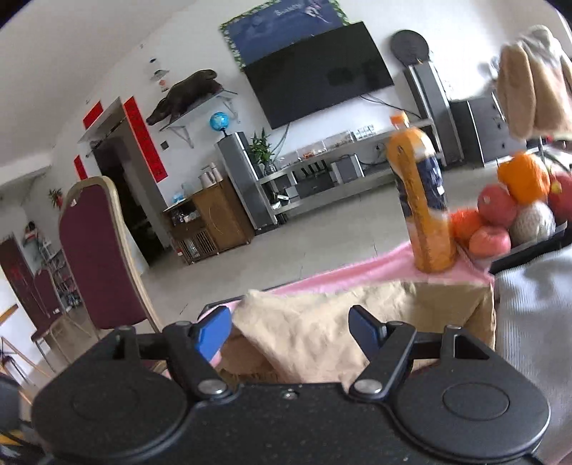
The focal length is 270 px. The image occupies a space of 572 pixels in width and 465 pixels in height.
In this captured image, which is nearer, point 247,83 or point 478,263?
point 478,263

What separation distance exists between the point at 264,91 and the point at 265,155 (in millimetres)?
593

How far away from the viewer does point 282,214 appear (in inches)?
98.74

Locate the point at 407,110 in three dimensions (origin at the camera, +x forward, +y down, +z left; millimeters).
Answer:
(1955, -1215, -990)

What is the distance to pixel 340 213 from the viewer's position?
82.14 inches

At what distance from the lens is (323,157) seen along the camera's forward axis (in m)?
2.08

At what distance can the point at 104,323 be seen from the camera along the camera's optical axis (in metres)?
0.64

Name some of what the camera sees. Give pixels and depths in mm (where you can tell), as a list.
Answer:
- orange juice bottle [423,207]: 386 mm
- light grey garment [528,322]

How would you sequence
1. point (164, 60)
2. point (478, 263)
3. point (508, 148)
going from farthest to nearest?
point (164, 60)
point (508, 148)
point (478, 263)

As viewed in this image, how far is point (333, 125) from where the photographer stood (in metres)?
2.12

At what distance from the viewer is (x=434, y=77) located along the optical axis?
1632 mm

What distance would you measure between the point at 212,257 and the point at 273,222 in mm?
688

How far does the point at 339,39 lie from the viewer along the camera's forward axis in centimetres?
171.2

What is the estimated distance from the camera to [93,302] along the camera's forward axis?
0.63 metres

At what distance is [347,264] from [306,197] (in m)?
1.11

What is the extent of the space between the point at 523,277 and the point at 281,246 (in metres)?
1.80

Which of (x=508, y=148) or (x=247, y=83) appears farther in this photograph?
(x=247, y=83)

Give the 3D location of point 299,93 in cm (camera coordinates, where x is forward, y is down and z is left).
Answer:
(200.0, -133.1, -4.6)
